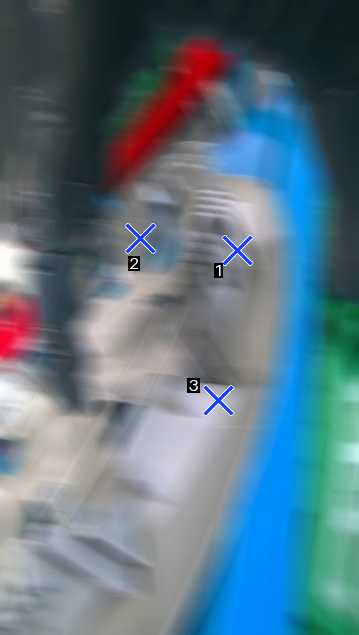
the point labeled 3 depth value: 132 millimetres.
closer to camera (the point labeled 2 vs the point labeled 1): The point labeled 1.
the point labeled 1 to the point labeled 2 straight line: 176 millimetres.
